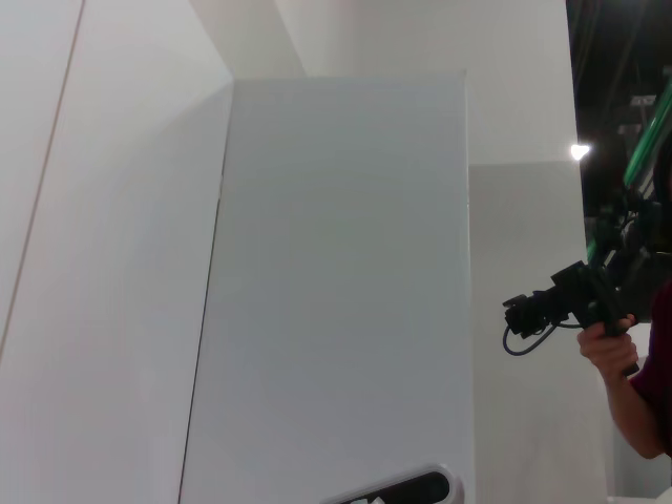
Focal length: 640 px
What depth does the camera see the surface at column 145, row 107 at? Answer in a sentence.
From the lens, the surface at column 145, row 107 is about 81.9 cm away.
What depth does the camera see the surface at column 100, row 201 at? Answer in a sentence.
From the lens, the surface at column 100, row 201 is about 70.6 cm away.
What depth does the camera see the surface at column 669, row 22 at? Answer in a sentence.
From the lens, the surface at column 669, row 22 is about 391.2 cm away.
